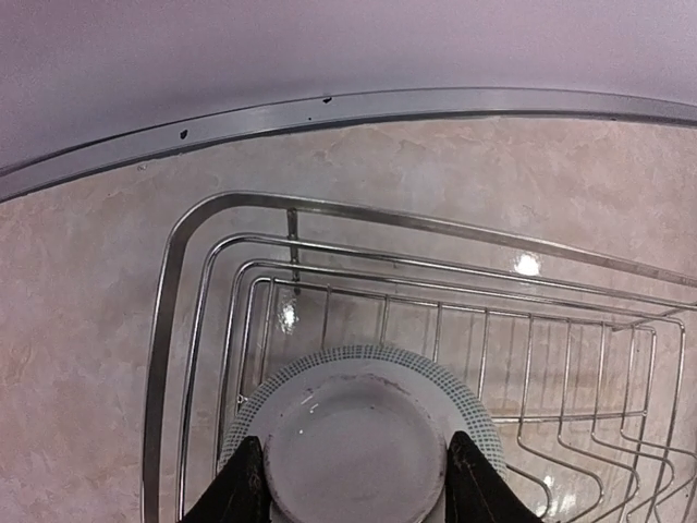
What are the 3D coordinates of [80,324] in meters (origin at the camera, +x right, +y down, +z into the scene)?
(-0.172, 0.039, 0.202)

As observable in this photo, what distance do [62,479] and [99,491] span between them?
3.2 cm

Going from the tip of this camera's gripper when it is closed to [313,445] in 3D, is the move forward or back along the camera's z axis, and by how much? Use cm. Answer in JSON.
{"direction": "back", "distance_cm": 1.8}

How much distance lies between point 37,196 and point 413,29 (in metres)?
0.276

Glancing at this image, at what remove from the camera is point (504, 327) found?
0.759ft

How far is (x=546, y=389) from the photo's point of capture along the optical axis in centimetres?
22.8

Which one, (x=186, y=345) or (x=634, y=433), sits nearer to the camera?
(x=186, y=345)

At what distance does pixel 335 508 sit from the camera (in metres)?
0.070

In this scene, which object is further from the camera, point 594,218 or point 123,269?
point 594,218

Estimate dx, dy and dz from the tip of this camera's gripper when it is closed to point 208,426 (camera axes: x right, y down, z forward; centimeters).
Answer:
(-8.5, 4.6, 10.9)

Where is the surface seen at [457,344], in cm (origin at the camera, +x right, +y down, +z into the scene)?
(6.6, 5.1, 22.6)

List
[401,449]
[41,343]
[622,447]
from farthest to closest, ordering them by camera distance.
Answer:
[622,447] > [41,343] > [401,449]

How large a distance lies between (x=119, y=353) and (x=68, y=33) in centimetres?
18.4

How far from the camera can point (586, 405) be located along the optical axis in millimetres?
230

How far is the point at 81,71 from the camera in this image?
163 millimetres

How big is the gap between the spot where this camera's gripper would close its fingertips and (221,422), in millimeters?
142

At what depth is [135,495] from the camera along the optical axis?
0.622 ft

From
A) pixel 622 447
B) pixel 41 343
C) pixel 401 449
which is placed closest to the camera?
pixel 401 449

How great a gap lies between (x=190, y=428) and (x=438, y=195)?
21.1 centimetres

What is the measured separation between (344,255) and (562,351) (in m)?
0.164

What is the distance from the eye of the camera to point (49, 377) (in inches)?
7.61

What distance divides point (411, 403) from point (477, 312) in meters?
0.164

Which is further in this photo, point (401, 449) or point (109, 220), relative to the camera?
point (109, 220)

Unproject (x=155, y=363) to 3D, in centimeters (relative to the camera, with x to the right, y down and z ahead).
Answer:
(-11.6, 6.0, 20.5)

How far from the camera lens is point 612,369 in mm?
236

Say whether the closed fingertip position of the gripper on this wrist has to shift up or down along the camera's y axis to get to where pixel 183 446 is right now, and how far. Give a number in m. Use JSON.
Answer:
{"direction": "down", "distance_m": 0.059}

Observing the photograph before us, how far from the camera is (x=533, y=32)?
0.666ft
